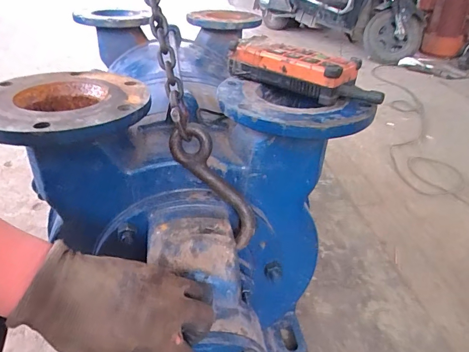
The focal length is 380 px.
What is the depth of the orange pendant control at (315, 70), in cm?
48.0
